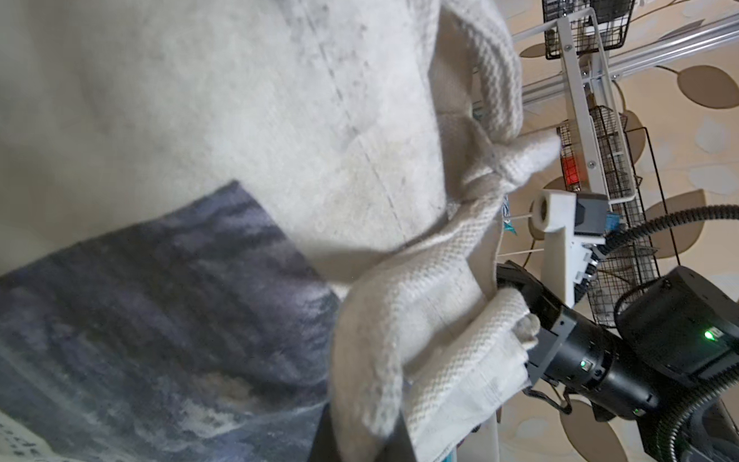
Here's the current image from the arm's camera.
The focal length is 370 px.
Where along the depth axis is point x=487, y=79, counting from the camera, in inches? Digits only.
5

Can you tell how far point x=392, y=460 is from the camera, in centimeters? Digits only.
7

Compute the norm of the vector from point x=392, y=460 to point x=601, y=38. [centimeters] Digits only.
53

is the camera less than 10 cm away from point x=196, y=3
Yes.

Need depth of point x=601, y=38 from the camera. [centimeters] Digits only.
44

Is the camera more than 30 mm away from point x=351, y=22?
Yes.

